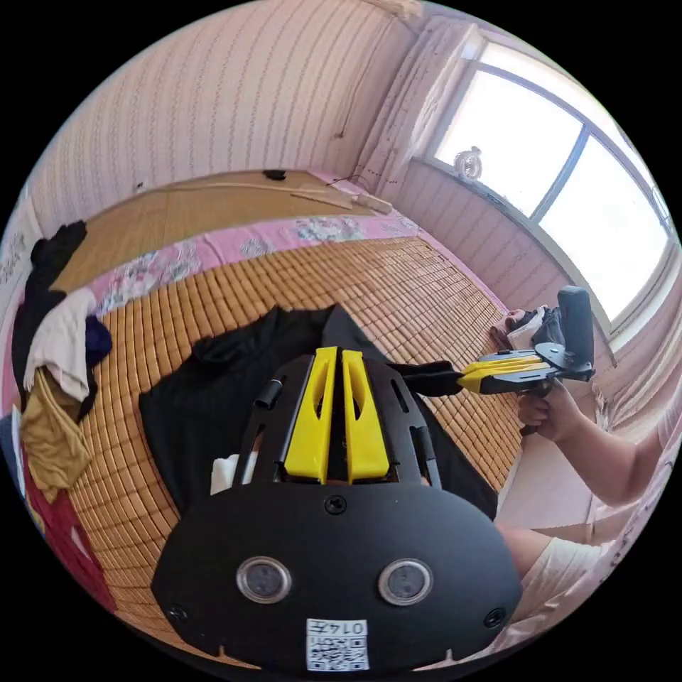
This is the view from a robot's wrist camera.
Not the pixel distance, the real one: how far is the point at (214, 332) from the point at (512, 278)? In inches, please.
68.6 in
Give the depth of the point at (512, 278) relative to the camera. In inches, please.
43.2 in
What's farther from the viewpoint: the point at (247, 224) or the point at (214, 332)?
the point at (247, 224)
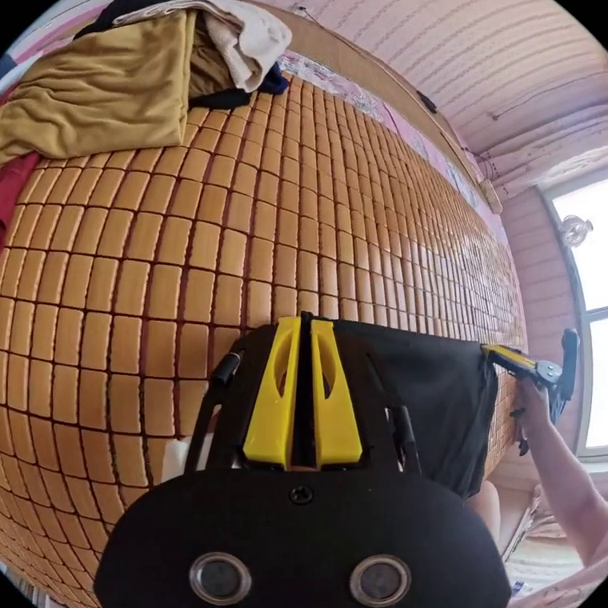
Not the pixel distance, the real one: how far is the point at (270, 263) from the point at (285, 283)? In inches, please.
0.9 in
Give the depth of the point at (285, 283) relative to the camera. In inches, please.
7.7 in
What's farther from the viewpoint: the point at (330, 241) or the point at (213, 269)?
the point at (330, 241)
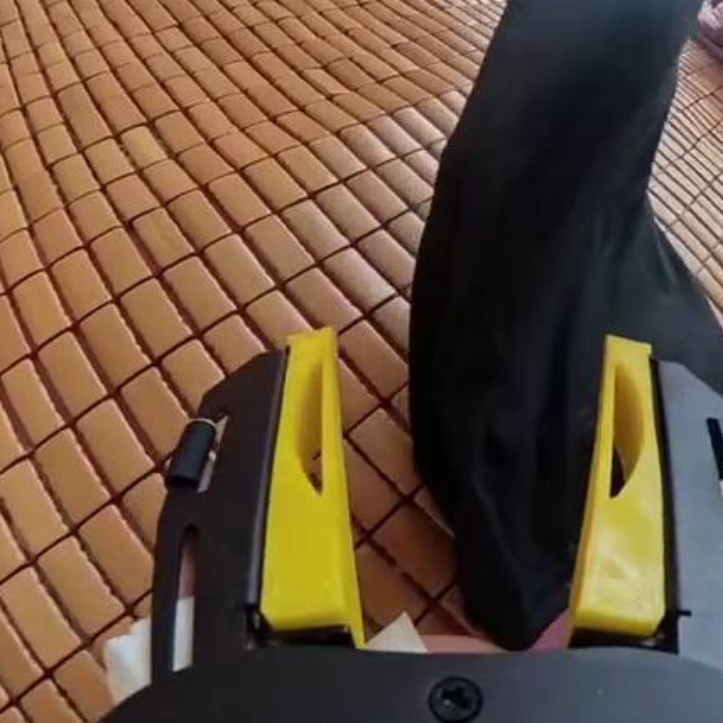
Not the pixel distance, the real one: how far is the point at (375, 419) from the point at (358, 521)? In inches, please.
1.9 in
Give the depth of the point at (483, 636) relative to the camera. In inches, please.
7.4 in
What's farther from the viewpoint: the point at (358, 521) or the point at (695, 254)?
the point at (695, 254)
